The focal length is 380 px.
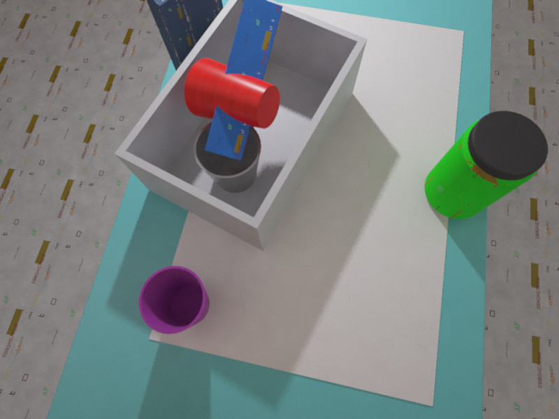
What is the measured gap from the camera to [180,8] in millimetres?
511

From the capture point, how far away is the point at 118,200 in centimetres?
145.2

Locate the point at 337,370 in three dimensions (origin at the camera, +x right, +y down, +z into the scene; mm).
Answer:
(75, 208, 492)

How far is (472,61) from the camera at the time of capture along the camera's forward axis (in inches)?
25.30

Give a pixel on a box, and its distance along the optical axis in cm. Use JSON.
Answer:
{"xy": [245, 63], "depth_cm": 45.8}

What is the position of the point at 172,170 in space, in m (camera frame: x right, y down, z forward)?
(-0.164, -0.059, 0.583)

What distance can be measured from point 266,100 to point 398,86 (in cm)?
28.5

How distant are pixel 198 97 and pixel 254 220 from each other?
0.554 feet

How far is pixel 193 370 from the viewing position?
497 mm

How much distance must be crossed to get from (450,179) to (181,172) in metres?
0.380

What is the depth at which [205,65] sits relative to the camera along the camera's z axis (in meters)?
0.467

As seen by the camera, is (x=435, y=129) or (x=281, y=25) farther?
(x=435, y=129)

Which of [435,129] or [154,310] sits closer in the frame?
[154,310]

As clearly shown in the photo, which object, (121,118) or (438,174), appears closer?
(438,174)

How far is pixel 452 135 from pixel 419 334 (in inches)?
12.20

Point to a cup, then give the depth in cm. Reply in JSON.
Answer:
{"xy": [230, 94], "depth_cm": 44.9}

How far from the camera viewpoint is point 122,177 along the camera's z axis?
4.866ft

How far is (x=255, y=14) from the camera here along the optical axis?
17.80 inches

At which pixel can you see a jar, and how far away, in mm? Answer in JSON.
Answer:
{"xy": [485, 164], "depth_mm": 415}

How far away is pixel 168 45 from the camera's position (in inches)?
22.51
